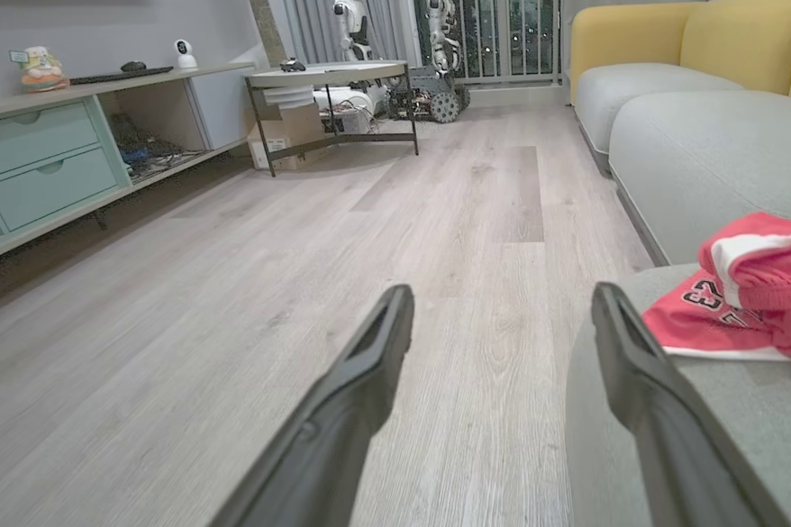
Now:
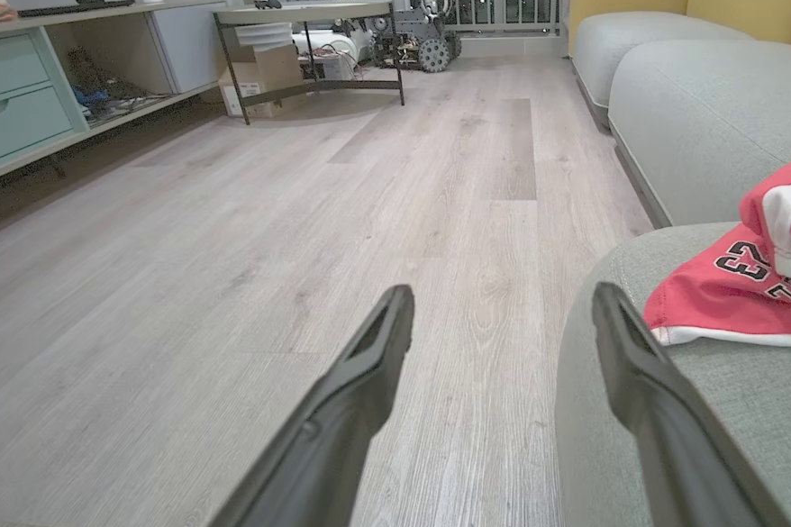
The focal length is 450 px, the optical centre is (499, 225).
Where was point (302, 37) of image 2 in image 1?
[322, 94]
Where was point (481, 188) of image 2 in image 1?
[493, 232]
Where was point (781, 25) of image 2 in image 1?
[767, 75]
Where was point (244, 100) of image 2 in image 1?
[271, 154]
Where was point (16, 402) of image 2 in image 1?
[77, 435]
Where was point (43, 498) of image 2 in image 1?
[108, 520]
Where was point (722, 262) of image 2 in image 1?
[687, 296]
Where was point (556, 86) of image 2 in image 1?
[560, 132]
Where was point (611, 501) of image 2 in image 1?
[605, 481]
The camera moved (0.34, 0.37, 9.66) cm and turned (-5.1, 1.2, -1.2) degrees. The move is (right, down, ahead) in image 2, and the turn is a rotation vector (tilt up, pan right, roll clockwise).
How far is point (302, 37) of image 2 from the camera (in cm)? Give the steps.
Same point in image 1: (322, 94)
Lens distortion: small
Without the rotation = (322, 94) rotated by (5.1, -1.2, 1.2) degrees = (309, 44)
Parallax in x = 309 - 302 = 7 px, too small to triangulate
Estimated depth: about 236.0 cm
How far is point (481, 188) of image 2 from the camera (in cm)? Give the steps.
Same point in image 1: (493, 232)
Lens distortion: small
Without the rotation = (493, 232) rotated by (5.1, -1.2, 1.2) degrees = (484, 192)
Parallax in y = 192 - 188 = 4 px, too small to triangulate
Estimated depth: about 135.9 cm
